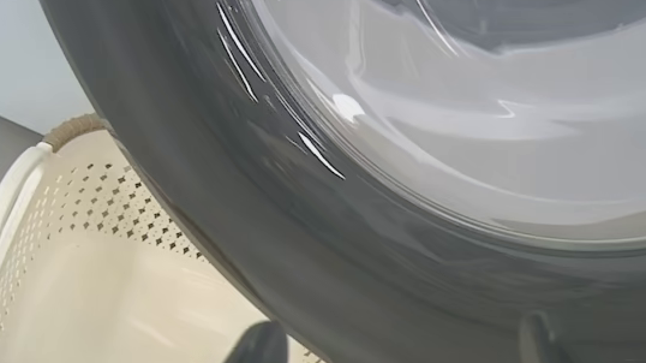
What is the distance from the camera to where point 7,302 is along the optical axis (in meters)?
0.447

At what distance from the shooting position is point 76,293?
1.626 ft

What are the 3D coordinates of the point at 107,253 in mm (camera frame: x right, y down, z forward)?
(-176, 61, 520)

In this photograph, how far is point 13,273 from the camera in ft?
1.420

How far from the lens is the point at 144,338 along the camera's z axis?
1.656 ft

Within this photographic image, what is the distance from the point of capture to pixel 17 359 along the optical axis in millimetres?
448

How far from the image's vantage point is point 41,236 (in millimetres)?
480

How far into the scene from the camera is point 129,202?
0.500m

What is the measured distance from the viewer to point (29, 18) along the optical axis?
421mm

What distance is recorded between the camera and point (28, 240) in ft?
1.458
